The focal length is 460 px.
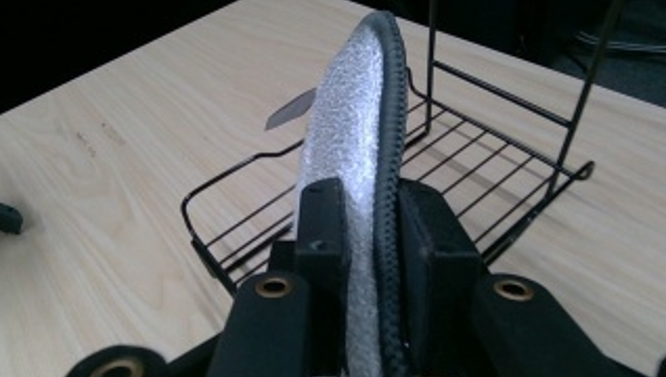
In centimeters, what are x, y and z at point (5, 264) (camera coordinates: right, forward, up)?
(-24.0, 32.5, -5.6)

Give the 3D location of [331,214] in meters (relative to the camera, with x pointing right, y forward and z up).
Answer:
(0.000, 0.087, -0.005)

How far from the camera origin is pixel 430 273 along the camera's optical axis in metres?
0.073

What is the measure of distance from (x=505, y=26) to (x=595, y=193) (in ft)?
3.681

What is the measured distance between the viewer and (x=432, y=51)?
316 mm

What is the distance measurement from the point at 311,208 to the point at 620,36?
1.919 meters

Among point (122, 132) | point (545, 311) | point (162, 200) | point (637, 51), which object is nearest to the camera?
point (545, 311)

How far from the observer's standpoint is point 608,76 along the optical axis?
4.819 ft

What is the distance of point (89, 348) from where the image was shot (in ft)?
0.885

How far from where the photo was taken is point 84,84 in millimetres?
492

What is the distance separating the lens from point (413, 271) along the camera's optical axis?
3.20 inches

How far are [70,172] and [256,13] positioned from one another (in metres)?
0.296

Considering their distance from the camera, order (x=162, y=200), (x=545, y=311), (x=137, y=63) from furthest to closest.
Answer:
(x=137, y=63), (x=162, y=200), (x=545, y=311)

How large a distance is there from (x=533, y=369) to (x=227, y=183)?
31.9 cm

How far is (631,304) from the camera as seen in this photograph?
0.812ft

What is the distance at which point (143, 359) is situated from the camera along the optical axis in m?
0.058

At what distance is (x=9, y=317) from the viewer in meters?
0.293

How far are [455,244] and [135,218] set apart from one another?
31.3cm

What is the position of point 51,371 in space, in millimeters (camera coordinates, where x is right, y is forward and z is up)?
(-165, 263, -108)

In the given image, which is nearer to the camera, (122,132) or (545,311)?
(545,311)

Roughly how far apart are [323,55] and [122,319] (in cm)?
31.2

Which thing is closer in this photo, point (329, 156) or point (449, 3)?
point (329, 156)

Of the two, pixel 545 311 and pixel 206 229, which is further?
pixel 206 229
